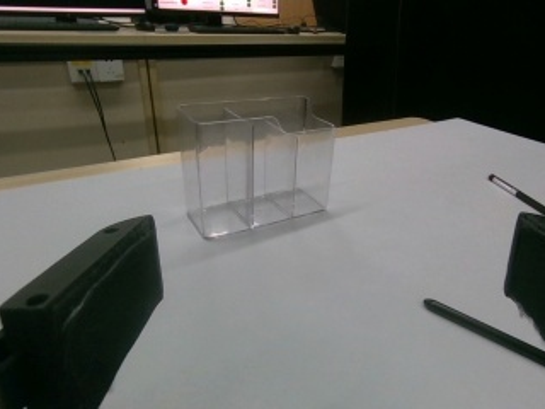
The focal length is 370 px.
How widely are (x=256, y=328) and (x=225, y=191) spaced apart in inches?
4.51

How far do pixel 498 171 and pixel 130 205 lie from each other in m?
0.45

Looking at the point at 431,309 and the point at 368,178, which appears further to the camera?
the point at 368,178

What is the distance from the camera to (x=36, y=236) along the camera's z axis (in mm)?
319

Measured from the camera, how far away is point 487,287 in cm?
26.5

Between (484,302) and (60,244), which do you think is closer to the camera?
(484,302)

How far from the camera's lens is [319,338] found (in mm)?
224

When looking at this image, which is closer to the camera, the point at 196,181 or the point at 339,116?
the point at 196,181

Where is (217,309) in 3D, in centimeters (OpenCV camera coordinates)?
(-3.6, 6.9, 24.5)

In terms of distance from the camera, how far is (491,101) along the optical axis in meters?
1.14

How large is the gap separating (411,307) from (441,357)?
4.2 cm

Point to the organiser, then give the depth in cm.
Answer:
(258, 166), 30.4 cm

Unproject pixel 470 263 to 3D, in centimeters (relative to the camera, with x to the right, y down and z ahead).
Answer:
(16.3, 4.8, 29.2)

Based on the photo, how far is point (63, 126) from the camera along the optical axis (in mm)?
1348

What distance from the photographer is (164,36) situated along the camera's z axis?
134.1 centimetres

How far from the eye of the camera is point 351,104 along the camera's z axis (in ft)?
5.04

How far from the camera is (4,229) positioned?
1.072ft

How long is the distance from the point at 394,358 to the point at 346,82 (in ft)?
4.64
